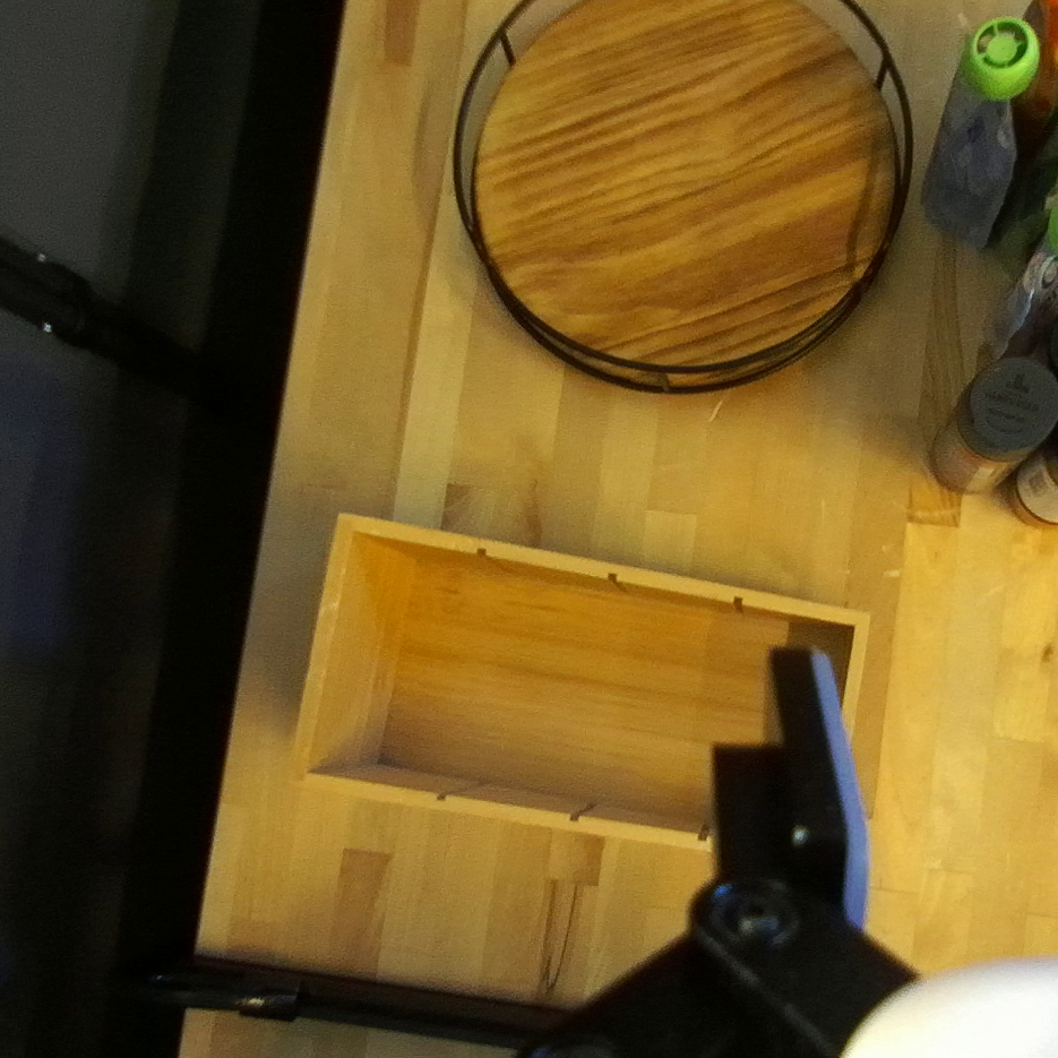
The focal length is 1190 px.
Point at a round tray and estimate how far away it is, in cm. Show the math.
Location: (680, 144)
Opposite edges: (455, 183), (908, 183)
Apparent size = 908 - 455 = 453 px
Actual size ≈ 24.6 cm
Distance from the camera = focal length · actual size / apparent size = 1190 · 24.6 / 453 = 64.6 cm
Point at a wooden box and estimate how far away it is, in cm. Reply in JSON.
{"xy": [536, 678], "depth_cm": 63.9}
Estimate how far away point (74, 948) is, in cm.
77.0
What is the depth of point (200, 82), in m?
0.839
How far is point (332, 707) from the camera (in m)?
0.558
